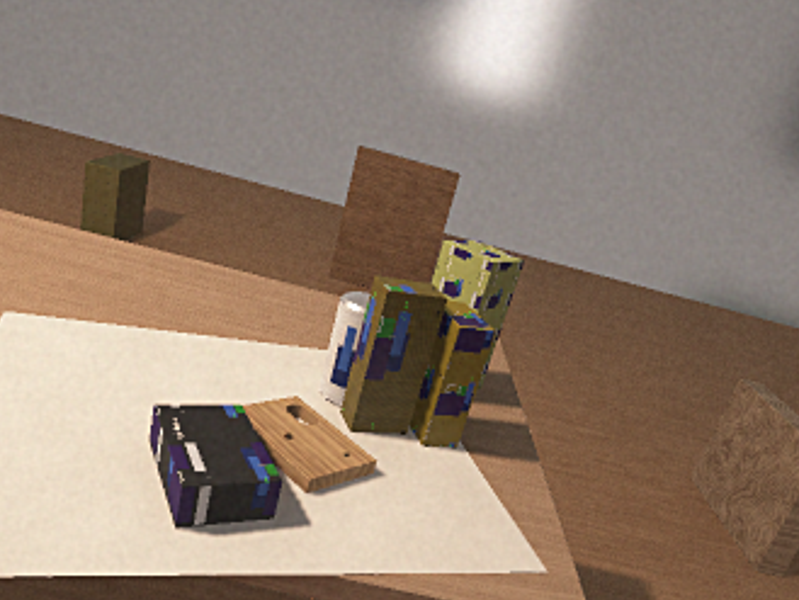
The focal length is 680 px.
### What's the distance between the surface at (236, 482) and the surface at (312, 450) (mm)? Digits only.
125

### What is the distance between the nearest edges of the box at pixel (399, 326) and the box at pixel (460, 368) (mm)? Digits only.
10

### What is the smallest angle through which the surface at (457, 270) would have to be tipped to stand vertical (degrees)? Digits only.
0

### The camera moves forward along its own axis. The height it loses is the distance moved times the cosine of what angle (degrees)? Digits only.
73

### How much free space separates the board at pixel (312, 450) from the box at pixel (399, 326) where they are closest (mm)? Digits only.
29

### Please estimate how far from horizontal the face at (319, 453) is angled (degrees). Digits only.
0

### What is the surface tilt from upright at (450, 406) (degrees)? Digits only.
0

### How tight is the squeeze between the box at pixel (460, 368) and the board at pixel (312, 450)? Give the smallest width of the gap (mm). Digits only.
90

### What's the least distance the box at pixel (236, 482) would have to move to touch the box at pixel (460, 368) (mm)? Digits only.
201

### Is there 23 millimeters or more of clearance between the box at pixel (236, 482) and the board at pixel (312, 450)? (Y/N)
N.

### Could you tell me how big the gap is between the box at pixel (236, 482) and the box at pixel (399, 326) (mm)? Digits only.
128

